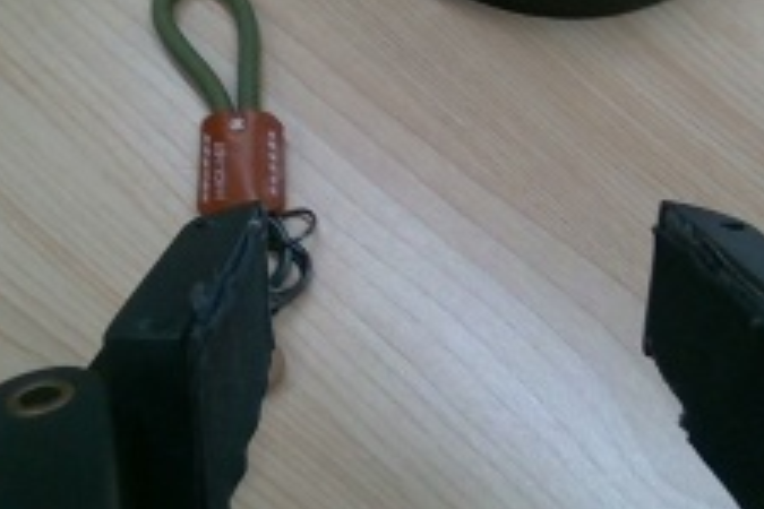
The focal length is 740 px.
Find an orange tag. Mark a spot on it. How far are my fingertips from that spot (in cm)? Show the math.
Where the fingertips would meet: pixel (454, 256), depth ≈ 11.2 cm
Orange tag: pixel (239, 164), depth ≈ 21.9 cm
Ahead = object depth - fingertip depth = 21.9 - 11.2 = 10.7 cm
Right of the fingertips ≈ -5.5 cm
Down from the fingertips ≈ -2.1 cm
Distance = sqrt(ahead^2 + right^2 + down^2) = sqrt(10.7^2 + (-5.5)^2 + (-2.1)^2) = 12.2 cm
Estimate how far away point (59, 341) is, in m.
0.21
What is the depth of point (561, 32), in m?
0.26
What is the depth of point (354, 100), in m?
0.24
